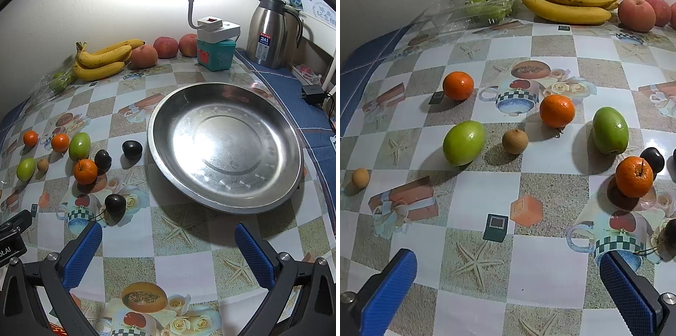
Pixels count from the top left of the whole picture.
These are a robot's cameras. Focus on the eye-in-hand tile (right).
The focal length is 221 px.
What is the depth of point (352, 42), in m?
0.460
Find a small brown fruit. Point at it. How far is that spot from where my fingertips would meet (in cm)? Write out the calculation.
Where the fingertips would meet: at (505, 243), depth ≈ 13.1 cm
Small brown fruit: at (514, 142), depth ≈ 20.5 cm
Forward = object depth - fingertip depth = 20.5 - 13.1 = 7.4 cm
Right of the fingertips ≈ 0.8 cm
Down from the fingertips ≈ -7.6 cm
Distance = sqrt(forward^2 + right^2 + down^2) = sqrt(7.4^2 + 0.8^2 + (-7.6)^2) = 10.6 cm
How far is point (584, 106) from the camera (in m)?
0.230
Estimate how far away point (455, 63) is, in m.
0.301
